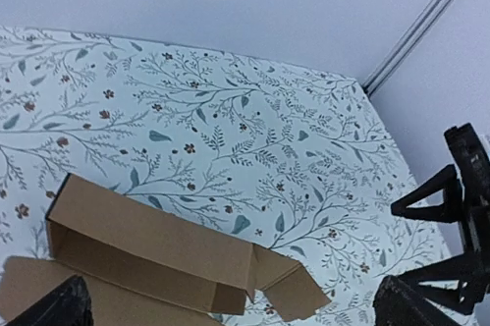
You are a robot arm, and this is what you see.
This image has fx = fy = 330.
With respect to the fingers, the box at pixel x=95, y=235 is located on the left.
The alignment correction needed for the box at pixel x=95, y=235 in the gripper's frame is 10.8cm to the left and 9.1cm down.
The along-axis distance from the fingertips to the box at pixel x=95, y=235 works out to 12.1cm.
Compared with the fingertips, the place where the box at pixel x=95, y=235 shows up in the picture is higher.
